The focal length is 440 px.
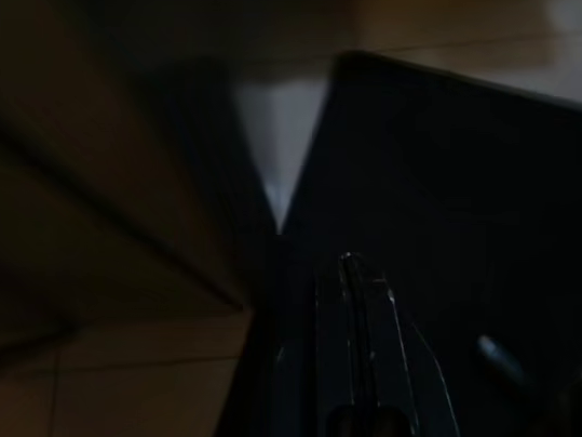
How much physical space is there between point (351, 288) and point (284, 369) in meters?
0.022

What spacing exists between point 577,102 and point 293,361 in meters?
0.974

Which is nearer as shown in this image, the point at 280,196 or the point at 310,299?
the point at 310,299

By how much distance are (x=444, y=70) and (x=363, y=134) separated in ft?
0.685

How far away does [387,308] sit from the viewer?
81 mm

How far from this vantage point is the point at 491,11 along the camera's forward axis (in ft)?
2.883

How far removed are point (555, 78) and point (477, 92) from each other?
0.162 meters

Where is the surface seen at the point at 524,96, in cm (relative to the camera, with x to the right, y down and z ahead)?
(46.3, -24.1, 83.6)

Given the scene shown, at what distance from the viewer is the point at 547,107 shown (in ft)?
2.711

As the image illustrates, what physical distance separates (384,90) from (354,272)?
835 millimetres

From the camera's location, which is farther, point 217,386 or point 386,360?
point 217,386

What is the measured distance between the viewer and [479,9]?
0.882 m

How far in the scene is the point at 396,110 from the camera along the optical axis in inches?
33.14

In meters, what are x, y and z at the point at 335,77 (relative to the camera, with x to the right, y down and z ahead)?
(0.088, -0.278, 0.855)

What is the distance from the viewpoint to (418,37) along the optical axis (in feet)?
2.912

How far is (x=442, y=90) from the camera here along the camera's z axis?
2.803 feet

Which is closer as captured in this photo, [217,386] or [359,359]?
[359,359]

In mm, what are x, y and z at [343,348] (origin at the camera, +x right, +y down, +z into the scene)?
(9, 22, 74)

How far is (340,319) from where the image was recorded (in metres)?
0.079

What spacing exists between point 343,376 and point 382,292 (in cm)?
2.1

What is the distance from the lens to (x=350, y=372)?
7.0 cm
